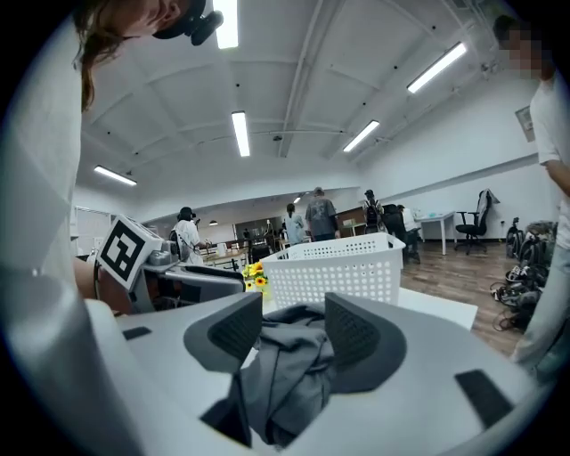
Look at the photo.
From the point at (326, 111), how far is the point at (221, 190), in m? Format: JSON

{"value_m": 3.622}

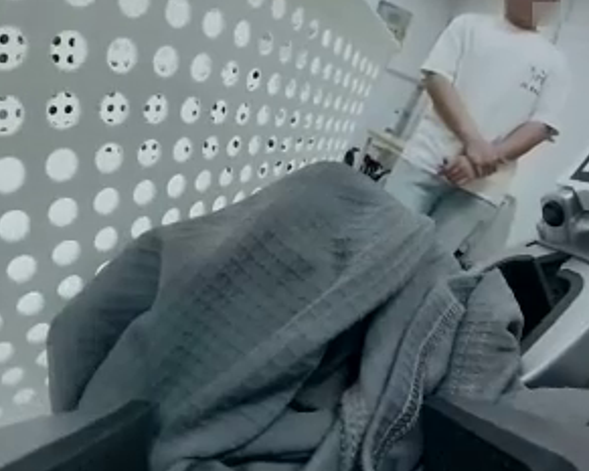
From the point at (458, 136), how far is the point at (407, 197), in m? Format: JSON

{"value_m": 0.271}

